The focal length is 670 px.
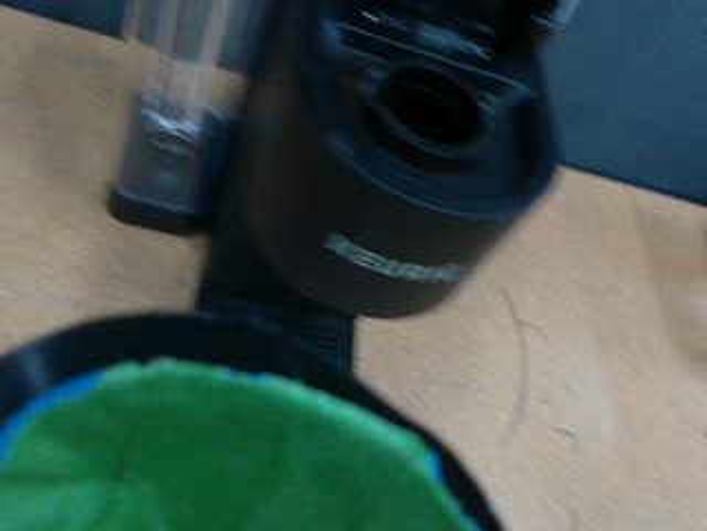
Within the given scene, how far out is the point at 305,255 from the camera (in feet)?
0.910

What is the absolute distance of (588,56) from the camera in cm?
69.4

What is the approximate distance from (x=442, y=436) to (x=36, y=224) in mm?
334

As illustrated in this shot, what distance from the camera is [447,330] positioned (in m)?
0.570

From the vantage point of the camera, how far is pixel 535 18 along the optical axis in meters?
0.311

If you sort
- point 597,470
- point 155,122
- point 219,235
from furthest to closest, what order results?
point 597,470 → point 219,235 → point 155,122

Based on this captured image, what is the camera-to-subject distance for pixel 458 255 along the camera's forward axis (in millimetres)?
269

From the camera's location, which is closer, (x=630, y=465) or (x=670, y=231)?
(x=630, y=465)

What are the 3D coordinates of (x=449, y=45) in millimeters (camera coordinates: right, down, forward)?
(38, -99, 307)

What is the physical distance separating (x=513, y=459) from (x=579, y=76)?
16.07 inches

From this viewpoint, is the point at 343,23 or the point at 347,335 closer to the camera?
the point at 343,23

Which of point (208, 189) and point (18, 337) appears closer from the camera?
point (18, 337)

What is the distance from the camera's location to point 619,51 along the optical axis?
0.696m

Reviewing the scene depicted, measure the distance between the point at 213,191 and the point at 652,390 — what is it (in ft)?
1.397

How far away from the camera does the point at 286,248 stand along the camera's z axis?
283mm

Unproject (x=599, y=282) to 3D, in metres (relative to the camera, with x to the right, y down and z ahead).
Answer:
(0.234, 0.017, 0.677)

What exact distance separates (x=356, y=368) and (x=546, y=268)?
0.246 metres

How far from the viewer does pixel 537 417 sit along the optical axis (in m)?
0.553

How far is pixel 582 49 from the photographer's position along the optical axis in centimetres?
68.7

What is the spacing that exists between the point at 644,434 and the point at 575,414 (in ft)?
0.222

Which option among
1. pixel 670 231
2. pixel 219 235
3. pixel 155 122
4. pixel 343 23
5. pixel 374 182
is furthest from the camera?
pixel 670 231

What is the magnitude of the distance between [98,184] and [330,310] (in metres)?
0.207

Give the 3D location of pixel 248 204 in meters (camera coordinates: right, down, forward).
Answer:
(-0.052, -0.027, 0.304)
